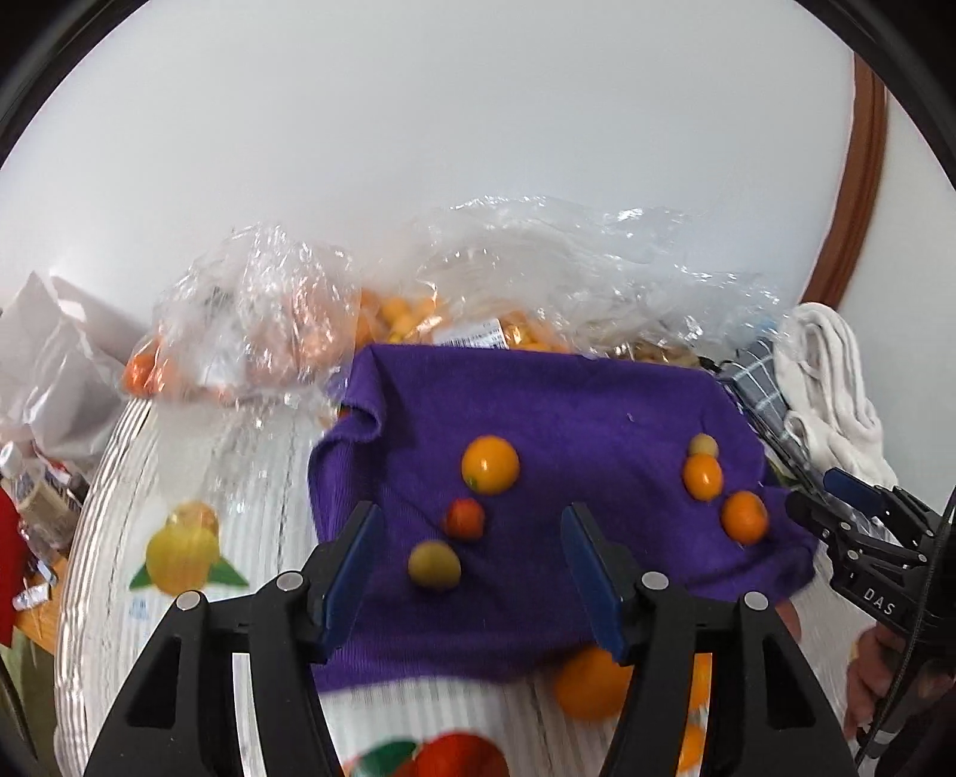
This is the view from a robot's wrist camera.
What width must the gripper clear to close on the small orange fruit at (489, 462)? Round it. -> 3 centimeters
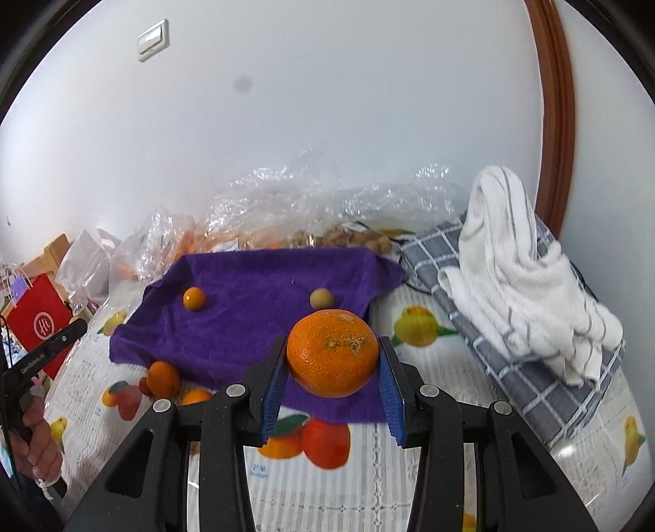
What width must the gripper clear to close on the orange fruit at (333, 351)? Round it. -> 4 centimeters
